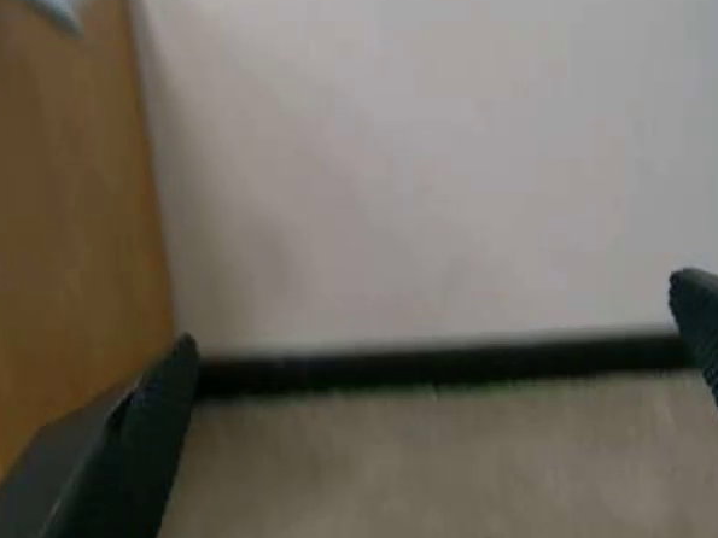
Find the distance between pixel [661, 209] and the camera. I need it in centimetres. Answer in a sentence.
The camera sees pixel [661, 209] at a depth of 65.9 cm.
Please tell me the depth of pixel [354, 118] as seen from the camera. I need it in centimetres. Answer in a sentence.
The z-distance from the camera to pixel [354, 118] is 64.3 cm.
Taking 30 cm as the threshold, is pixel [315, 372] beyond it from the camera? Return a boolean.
True
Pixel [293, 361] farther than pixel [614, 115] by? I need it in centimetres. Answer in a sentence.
The camera's distance to pixel [293, 361] is greater than its distance to pixel [614, 115] by 12.0 cm.
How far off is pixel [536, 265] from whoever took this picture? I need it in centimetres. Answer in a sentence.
The depth at pixel [536, 265] is 69.0 cm.
